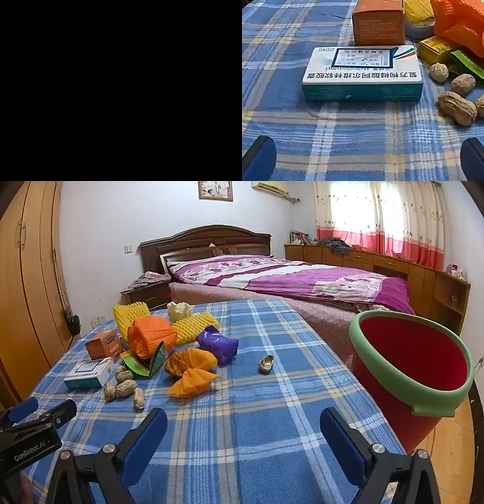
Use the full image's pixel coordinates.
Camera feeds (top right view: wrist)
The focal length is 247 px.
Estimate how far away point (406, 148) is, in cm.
15.2
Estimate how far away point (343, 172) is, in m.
0.14
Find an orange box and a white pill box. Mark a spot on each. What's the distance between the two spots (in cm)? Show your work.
Orange box: at (378, 20), depth ≈ 20.4 cm
White pill box: at (363, 72), depth ≈ 18.5 cm
Offset in the image plane ≈ 4.5 cm
Depth offset = 20.4 - 18.5 = 1.9 cm
Total distance = sqrt(offset in the image plane^2 + depth offset^2) = sqrt(4.5^2 + 1.9^2) = 4.9 cm
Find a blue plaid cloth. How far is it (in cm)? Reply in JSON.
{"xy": [365, 167], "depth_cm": 14.2}
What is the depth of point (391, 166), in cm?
14.1
